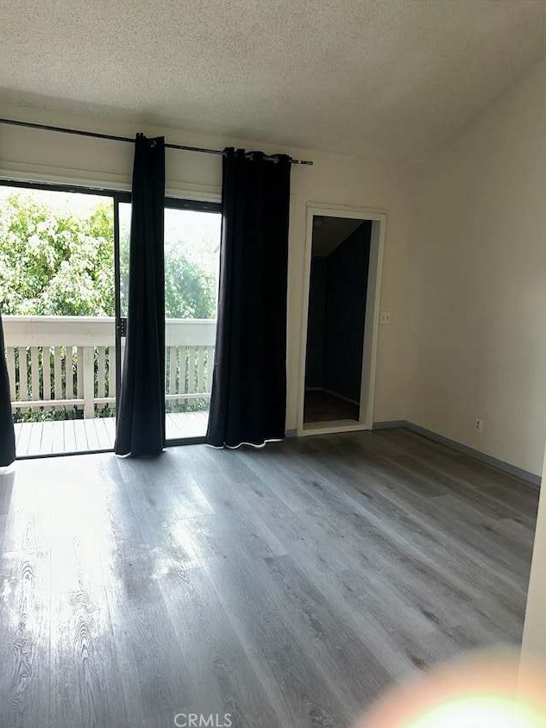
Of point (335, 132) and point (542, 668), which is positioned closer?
point (542, 668)

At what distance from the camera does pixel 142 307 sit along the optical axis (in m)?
3.69

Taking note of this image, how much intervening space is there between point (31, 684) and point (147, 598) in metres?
0.55

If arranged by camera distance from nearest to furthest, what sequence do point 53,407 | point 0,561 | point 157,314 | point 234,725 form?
point 234,725 → point 0,561 → point 157,314 → point 53,407

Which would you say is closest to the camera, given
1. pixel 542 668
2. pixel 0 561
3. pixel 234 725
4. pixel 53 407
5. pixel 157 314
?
pixel 542 668

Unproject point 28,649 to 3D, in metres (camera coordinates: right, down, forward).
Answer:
(-0.88, 1.03, 1.81)

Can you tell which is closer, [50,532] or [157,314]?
[50,532]

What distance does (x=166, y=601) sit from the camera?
2116 mm

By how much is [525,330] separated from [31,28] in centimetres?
367

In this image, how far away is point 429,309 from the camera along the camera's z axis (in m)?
4.68

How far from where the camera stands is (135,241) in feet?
12.0

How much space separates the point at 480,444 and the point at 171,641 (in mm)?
3052

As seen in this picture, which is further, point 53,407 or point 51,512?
point 53,407

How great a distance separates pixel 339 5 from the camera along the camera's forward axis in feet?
9.19

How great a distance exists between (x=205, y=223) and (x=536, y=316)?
2.61m

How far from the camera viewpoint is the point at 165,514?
9.62 ft

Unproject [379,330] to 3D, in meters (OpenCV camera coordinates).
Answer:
(1.02, -0.32, 4.80)

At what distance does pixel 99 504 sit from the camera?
3.05 m

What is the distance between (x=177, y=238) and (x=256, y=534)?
239 centimetres

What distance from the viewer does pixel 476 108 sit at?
3.94 meters

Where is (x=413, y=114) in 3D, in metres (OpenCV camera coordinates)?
(1.11, -1.97, 3.95)

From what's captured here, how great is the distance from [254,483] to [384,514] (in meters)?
0.90

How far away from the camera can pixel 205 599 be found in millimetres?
2147
